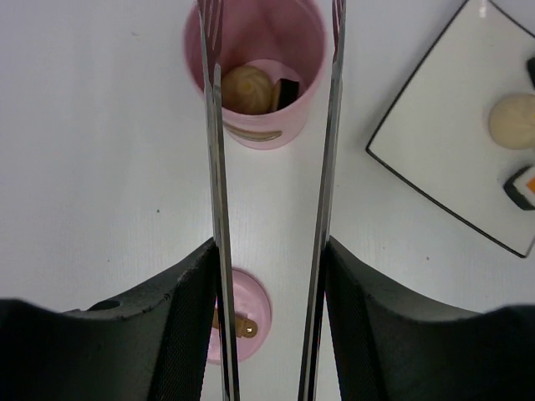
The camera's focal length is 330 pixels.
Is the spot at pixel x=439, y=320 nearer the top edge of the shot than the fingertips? No.
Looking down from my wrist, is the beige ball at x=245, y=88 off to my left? yes
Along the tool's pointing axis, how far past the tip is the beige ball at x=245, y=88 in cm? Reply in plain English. Measured along the approach axis, the fingertips are short of the beige ball at x=245, y=88 by 23.4 centimeters.
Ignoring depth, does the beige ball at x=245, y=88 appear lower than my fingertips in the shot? No.
